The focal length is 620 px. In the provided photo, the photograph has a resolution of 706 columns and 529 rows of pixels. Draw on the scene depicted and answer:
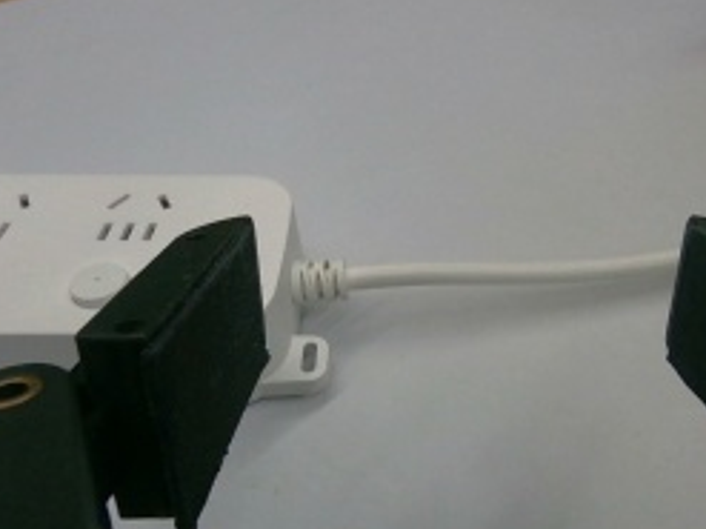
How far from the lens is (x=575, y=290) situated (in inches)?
7.97

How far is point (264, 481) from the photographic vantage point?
0.524ft

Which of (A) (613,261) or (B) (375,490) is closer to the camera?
(B) (375,490)

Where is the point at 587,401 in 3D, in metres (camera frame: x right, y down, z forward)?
(0.067, 0.039, 0.170)

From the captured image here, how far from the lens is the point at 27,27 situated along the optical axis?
1.248 ft

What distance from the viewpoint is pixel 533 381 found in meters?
0.176

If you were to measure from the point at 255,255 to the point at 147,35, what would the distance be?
30.9 centimetres

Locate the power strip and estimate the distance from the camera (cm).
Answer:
(32, 287), 17.3 cm

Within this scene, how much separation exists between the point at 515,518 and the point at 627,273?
9.1 cm

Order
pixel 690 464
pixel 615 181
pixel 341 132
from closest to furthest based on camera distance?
pixel 690 464 < pixel 615 181 < pixel 341 132

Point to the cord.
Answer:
(618, 261)

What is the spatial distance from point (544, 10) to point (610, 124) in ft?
0.467

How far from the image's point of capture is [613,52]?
1.105ft

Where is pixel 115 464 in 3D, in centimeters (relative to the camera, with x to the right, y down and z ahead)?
(-2.9, 2.5, 8.0)

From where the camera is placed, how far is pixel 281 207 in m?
0.193

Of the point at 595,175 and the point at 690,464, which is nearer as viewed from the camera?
the point at 690,464

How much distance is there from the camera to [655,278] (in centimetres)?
20.4

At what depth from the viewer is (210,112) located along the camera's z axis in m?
0.303

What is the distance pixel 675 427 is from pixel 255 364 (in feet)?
0.401
